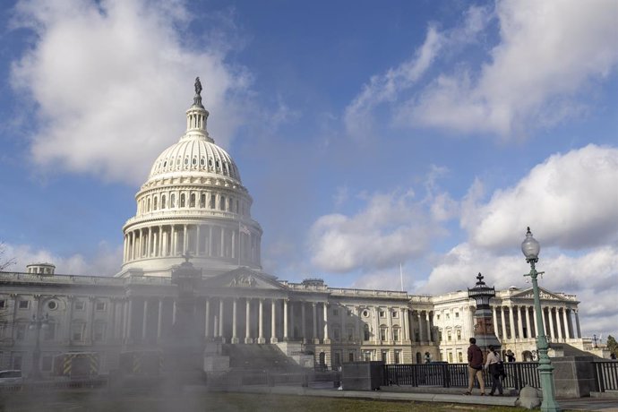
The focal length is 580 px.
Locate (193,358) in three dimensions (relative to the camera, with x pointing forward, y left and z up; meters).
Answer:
(31.17, 6.23, -8.26)

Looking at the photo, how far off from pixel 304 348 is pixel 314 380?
120ft

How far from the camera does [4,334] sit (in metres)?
70.4

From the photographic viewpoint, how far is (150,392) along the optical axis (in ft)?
72.5

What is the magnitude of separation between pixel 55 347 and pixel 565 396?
68.2 metres

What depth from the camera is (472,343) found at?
21172mm

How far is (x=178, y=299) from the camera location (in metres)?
33.1

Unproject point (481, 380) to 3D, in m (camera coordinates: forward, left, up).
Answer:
(20.44, -6.11, -6.18)

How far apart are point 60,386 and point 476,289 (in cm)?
2491

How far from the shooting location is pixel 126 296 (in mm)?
75875

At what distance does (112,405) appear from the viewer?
1833 cm

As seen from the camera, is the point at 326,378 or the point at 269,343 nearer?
the point at 326,378

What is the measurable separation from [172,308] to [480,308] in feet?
171

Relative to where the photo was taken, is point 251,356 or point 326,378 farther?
point 251,356

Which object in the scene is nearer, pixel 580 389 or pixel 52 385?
pixel 580 389

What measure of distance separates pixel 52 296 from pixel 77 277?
13.0 feet

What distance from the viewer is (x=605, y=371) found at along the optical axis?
21.2m

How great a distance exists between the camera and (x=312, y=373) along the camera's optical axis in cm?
5034

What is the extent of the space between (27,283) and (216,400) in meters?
62.7

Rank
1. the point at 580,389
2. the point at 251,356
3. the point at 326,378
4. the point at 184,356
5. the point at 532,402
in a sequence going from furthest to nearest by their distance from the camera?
the point at 251,356, the point at 326,378, the point at 184,356, the point at 580,389, the point at 532,402

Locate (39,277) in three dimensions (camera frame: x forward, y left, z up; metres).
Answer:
(75.12, 35.09, -9.28)

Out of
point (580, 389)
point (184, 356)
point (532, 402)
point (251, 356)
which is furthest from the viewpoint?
point (251, 356)

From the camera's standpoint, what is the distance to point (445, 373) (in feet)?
80.9
